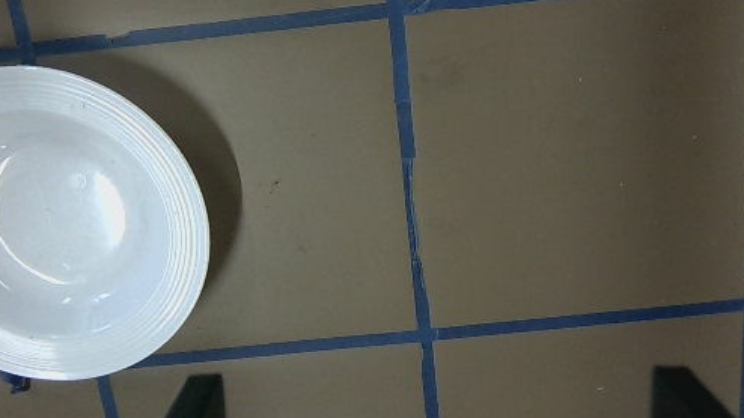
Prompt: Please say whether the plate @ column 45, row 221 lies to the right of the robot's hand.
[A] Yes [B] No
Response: B

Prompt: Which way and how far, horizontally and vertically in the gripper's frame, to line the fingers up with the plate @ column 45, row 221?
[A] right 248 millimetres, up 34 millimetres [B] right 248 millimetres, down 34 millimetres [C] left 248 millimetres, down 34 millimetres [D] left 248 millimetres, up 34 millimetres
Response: C

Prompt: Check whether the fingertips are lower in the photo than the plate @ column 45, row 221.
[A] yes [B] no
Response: A

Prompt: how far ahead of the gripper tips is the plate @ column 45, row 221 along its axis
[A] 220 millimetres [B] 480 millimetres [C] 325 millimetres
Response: C

